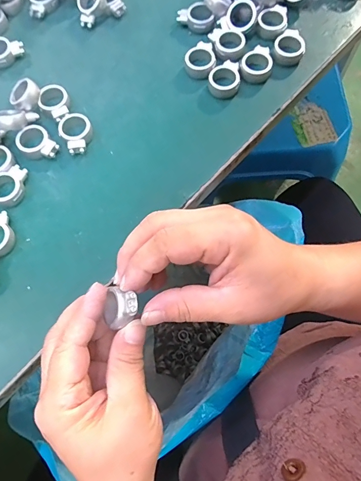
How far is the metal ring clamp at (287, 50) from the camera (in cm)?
30.0
